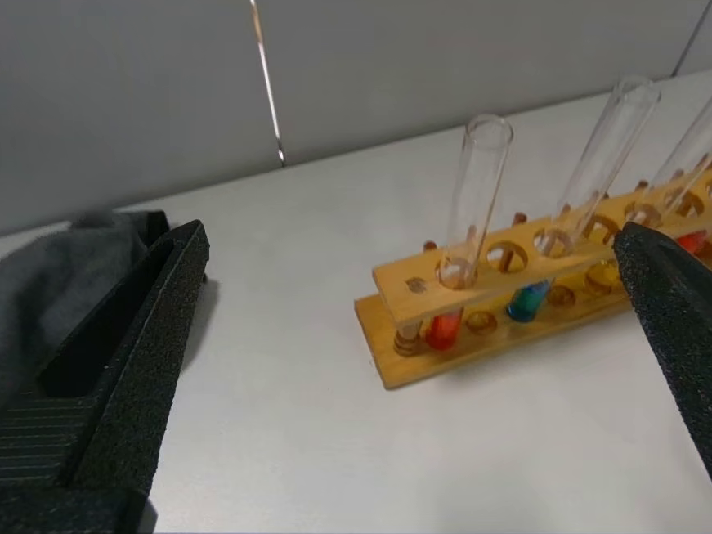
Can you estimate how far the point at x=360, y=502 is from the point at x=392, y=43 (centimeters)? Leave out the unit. 32.3
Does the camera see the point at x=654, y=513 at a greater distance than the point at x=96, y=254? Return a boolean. false
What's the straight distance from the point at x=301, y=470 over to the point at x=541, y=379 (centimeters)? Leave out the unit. 15.9
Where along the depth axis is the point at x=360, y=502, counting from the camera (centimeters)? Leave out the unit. 29.8
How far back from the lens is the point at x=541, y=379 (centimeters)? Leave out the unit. 33.5
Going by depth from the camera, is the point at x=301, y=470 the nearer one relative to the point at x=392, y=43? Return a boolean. true
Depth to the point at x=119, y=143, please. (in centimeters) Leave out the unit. 40.3
